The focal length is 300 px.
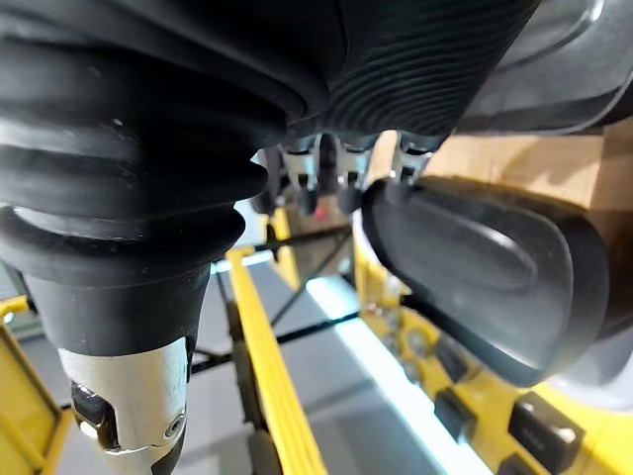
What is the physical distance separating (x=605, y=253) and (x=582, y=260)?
0.02m

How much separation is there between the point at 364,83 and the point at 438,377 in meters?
0.89

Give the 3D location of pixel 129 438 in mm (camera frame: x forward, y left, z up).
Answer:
(76, 46, -48)

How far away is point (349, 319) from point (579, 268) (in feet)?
3.71

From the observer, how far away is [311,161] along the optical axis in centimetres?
15.8

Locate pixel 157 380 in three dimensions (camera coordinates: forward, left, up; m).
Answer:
(0.074, 0.037, -0.033)

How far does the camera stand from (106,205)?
4.7 centimetres

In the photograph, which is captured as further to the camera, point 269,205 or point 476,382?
point 476,382

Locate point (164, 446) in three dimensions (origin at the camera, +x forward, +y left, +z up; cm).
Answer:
(8.4, 4.0, -5.6)

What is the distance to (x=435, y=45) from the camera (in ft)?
0.23

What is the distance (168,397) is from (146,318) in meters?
0.03

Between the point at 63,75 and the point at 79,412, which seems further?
the point at 79,412

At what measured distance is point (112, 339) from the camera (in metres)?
0.06

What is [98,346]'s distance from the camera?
6.3 cm

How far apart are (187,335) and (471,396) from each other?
81.6 centimetres

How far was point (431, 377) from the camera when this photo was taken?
84.1 cm

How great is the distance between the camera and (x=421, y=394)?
0.90 meters

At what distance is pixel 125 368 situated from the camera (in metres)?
0.07

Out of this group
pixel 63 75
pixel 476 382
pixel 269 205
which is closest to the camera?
pixel 63 75

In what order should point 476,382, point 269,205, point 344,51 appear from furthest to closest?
point 476,382
point 269,205
point 344,51

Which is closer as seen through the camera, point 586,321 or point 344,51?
point 344,51

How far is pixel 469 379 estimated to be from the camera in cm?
69.4
